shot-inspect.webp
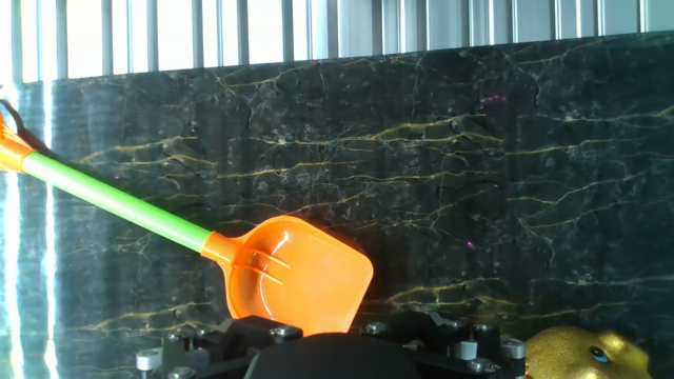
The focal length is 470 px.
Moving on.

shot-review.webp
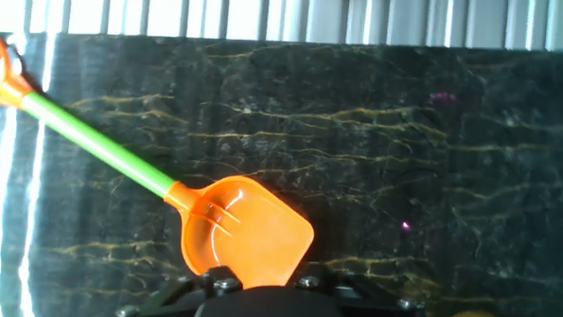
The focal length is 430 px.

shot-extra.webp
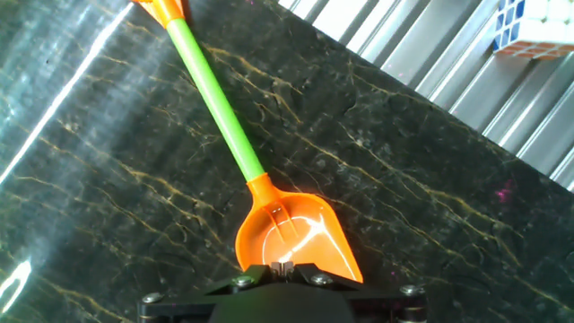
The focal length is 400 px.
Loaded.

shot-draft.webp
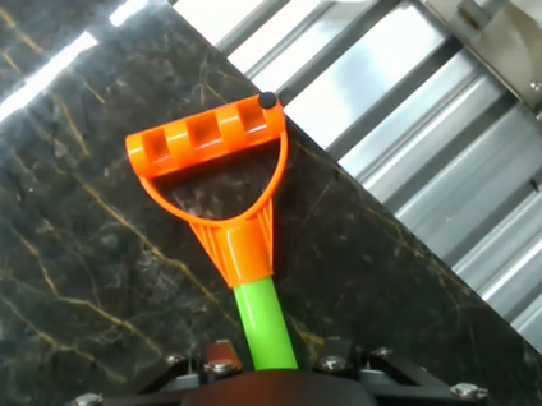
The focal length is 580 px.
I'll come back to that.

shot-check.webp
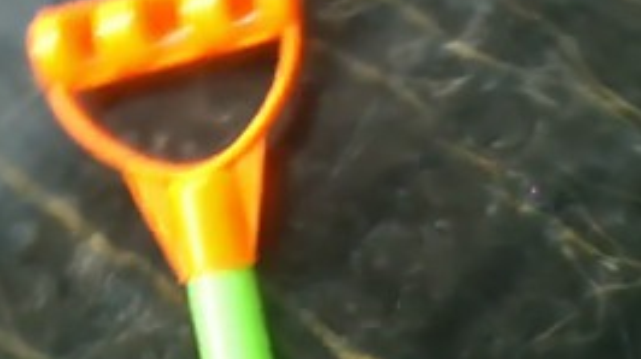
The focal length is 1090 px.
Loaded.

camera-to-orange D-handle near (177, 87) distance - 335 mm.
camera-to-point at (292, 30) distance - 326 mm.
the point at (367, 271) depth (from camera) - 329 mm.
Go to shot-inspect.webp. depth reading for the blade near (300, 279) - 421 mm.
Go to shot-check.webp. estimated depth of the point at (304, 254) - 331 mm.
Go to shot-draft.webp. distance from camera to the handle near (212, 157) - 283 mm.
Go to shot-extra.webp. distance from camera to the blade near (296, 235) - 407 mm.
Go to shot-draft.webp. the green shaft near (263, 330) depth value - 266 mm.
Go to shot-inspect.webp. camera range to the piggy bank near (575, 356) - 376 mm.
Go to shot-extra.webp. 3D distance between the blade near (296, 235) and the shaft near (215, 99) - 156 mm.
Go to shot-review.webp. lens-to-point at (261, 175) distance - 429 mm.
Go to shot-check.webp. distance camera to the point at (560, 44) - 321 mm.
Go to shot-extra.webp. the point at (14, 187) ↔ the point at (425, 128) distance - 425 mm.
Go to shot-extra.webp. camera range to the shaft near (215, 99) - 387 mm.
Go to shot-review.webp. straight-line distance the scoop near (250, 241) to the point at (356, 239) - 106 mm.
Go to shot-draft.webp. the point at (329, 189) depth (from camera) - 293 mm.
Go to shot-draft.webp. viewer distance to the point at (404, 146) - 295 mm.
